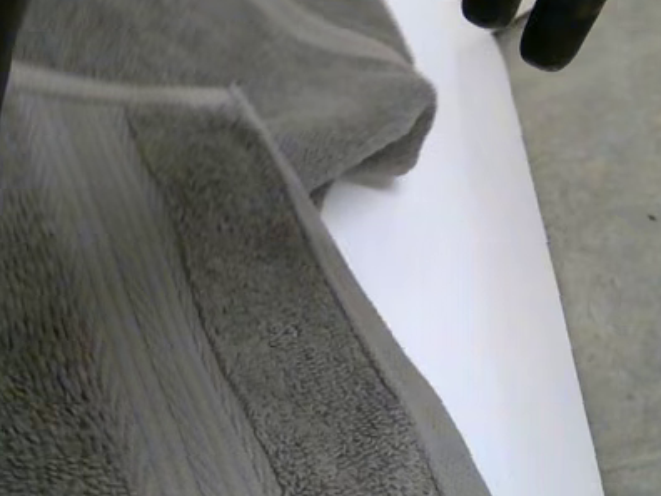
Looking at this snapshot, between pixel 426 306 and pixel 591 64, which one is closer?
pixel 426 306

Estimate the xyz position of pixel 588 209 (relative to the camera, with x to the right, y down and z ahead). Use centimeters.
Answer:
(26.1, -4.0, 68.2)

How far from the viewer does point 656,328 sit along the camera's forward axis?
23.01 inches

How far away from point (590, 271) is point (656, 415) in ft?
0.490

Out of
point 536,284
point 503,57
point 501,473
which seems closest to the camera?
point 501,473

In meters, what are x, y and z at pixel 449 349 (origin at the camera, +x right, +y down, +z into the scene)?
(0.075, 0.064, 0.425)

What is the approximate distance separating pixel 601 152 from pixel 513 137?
0.098 meters

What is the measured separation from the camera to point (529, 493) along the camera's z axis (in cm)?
44.1

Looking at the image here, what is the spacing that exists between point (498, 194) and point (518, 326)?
15.1 cm

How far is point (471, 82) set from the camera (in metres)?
0.725

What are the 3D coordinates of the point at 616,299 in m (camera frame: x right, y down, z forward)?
(0.262, 0.047, 0.621)

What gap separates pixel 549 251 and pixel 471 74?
0.214 meters

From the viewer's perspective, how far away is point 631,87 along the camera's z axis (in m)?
0.717

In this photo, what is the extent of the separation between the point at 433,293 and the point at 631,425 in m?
0.250

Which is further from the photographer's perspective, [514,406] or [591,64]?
[591,64]

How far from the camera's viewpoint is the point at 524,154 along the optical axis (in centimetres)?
76.2

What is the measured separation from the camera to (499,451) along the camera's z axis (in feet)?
1.403

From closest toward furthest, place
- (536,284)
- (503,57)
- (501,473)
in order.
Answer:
(501,473)
(536,284)
(503,57)

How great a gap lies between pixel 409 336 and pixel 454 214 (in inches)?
6.37

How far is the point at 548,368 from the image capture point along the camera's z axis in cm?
55.5

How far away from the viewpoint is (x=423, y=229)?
462 mm

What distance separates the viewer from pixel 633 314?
60.4 centimetres

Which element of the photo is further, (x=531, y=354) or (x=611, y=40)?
(x=611, y=40)
